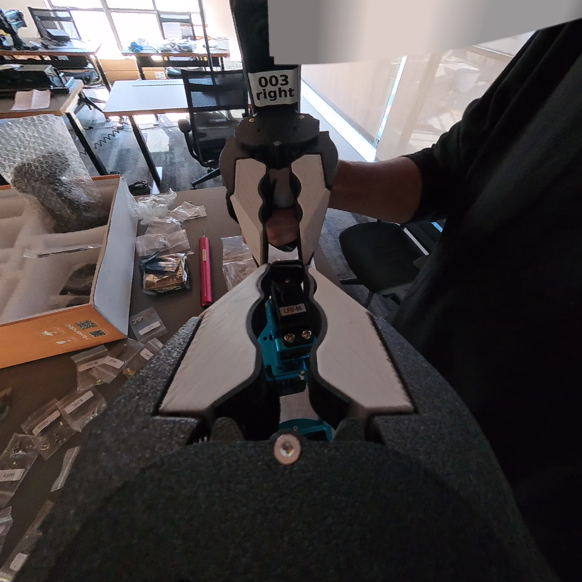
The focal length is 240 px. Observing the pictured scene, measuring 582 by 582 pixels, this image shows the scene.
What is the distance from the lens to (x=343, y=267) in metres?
1.908

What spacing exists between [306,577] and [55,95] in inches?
116.59

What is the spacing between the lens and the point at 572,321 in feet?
0.568

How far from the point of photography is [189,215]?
54.9 cm

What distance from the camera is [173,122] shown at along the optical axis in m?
3.483

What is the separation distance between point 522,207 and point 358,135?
2.895 metres

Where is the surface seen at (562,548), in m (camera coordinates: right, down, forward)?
(0.205, 0.195, 0.185)

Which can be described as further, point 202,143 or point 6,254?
point 202,143

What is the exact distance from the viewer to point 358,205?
1.092 ft

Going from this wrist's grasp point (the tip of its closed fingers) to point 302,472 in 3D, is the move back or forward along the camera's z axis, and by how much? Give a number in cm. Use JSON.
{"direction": "back", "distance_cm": 10.4}

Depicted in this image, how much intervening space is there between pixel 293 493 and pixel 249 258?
0.455m

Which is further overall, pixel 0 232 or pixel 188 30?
pixel 188 30

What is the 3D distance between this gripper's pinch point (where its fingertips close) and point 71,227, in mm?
509

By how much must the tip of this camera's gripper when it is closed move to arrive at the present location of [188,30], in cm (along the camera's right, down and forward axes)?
(-148.2, -373.3, 336.4)

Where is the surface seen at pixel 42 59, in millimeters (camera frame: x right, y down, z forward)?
(-2832, -2635, 2780)

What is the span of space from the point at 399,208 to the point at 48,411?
1.738 feet

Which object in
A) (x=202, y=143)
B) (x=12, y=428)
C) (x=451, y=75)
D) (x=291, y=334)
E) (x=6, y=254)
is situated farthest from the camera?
(x=202, y=143)

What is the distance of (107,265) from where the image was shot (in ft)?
1.174

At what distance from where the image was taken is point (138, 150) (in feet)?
9.746

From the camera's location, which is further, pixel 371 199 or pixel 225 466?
pixel 371 199

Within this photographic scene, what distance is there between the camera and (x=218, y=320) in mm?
92

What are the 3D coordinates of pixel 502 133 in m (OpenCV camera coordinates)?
(0.203, -0.151, 0.234)

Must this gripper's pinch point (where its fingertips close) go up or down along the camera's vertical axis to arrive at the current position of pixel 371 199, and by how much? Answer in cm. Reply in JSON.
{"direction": "up", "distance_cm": 10.8}

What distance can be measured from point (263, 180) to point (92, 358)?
35.6cm

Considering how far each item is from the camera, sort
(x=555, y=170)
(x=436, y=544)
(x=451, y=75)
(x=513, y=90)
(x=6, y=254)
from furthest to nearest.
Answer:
(x=451, y=75)
(x=6, y=254)
(x=513, y=90)
(x=555, y=170)
(x=436, y=544)

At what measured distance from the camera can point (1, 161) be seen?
1.332 ft

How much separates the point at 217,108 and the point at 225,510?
2343 millimetres
